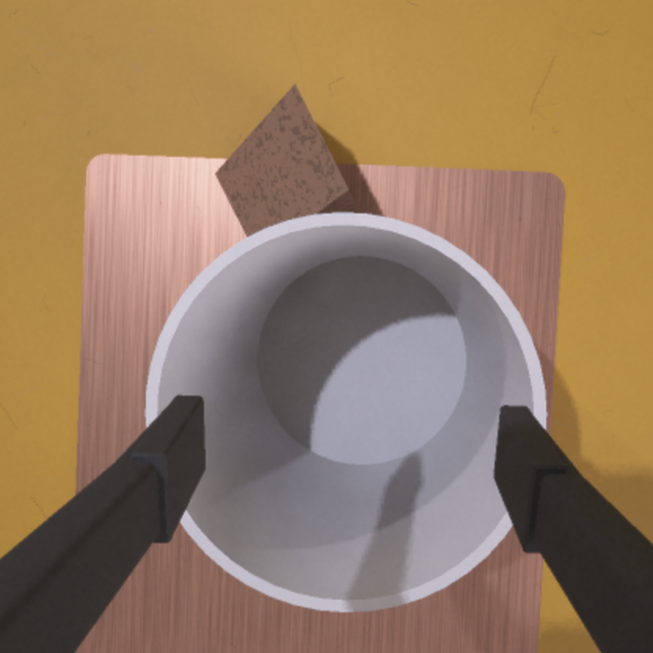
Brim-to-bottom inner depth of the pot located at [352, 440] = 4.1 in
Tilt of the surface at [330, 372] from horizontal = 0°
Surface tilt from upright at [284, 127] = 45°
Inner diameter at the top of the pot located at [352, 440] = 4.5 in
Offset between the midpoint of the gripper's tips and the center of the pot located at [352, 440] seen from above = 0.4 in
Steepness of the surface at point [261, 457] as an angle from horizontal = 86°
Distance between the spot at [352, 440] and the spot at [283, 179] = 5.0 in
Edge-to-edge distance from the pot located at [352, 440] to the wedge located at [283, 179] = 0.5 in
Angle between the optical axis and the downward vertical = 9°
